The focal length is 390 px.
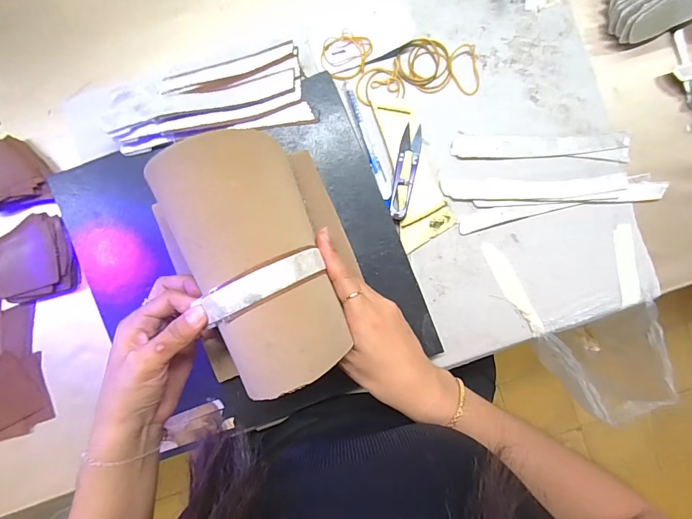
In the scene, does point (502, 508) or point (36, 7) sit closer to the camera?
point (502, 508)

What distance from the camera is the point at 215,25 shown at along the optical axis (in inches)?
15.81

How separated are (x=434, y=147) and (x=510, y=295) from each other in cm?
17.5

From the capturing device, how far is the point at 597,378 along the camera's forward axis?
22.79 inches

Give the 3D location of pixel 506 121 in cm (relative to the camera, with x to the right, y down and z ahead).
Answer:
(16.8, -14.5, 40.6)

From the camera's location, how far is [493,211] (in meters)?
0.41

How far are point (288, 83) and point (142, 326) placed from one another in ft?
0.85

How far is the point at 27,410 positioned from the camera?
15.75 inches

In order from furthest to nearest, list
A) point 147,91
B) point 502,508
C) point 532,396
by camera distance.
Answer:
point 532,396 > point 147,91 > point 502,508

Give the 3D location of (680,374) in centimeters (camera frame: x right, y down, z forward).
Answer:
(103.7, 35.6, 120.1)

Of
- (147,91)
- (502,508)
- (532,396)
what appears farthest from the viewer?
(532,396)

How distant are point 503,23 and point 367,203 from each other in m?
0.24

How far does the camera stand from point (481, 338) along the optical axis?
16.19 inches

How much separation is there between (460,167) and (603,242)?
0.17m

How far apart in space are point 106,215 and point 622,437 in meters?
1.44

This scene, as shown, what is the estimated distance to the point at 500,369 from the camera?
4.035ft

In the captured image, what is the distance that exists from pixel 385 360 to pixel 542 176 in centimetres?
25.9

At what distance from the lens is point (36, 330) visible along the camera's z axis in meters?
0.41

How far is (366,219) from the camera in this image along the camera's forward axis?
0.39 metres

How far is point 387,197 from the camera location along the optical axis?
399 millimetres

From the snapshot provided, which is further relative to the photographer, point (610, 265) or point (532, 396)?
point (532, 396)

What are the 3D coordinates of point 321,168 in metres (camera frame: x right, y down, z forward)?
(-0.025, -0.091, 0.385)

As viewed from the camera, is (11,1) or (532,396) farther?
(532,396)
